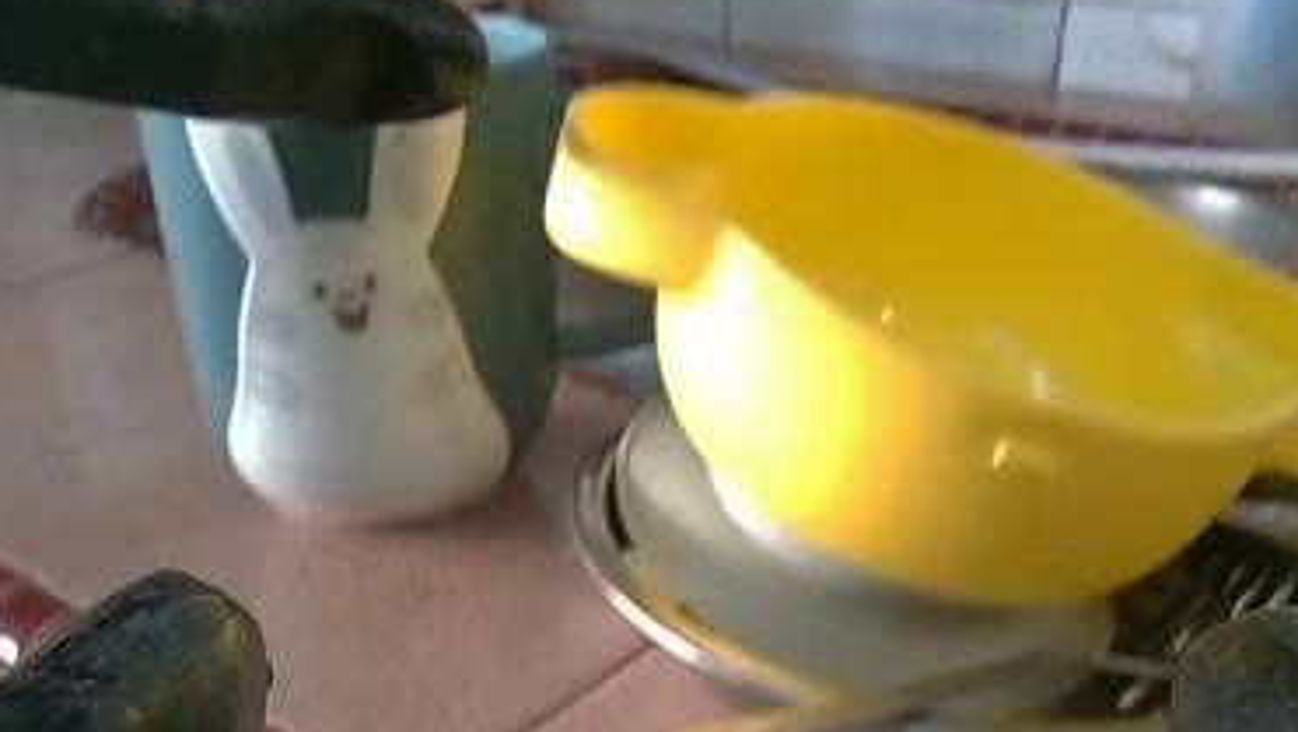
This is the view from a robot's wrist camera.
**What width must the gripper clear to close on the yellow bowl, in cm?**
roughly 11.3 centimetres

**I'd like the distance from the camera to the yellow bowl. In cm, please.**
roughly 26.8 centimetres

